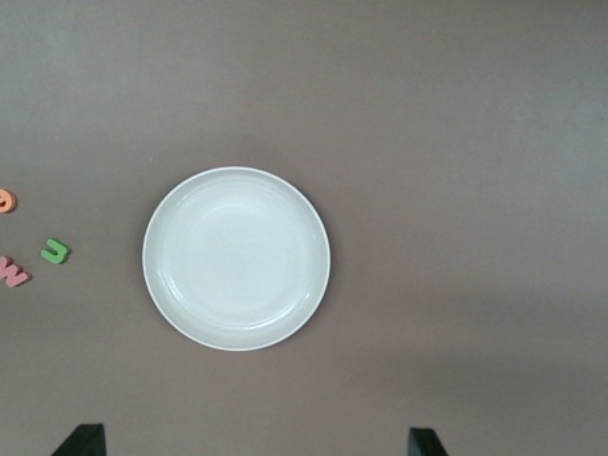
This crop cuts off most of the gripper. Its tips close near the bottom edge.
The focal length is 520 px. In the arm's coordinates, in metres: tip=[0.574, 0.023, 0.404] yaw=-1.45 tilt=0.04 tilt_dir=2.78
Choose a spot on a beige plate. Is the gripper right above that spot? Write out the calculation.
Beige plate: at (166, 297)
Where the gripper would land: (288, 252)
Error right in the image ≈ -0.134 m
Error up in the image ≈ -0.048 m
Image right, in the arm's axes = (cos(yaw), sin(yaw)) = (cos(-1.45), sin(-1.45)) = (0.121, -0.993)
Image up, in the arm's axes = (-sin(yaw), cos(yaw)) = (0.993, 0.121)
Move = error right × image right + error up × image up = -0.134 × (0.121, -0.993) + (-0.048) × (0.993, 0.121) = (-0.064, 0.127) m
New position = tip + move = (0.574, 0.023) + (-0.064, 0.127) = (0.510, 0.150) m
Length of the move = √((-0.064)² + 0.127²) = 0.142 m
Lined up (within 0.02 m)? 0.142 ≥ 0.02, so no
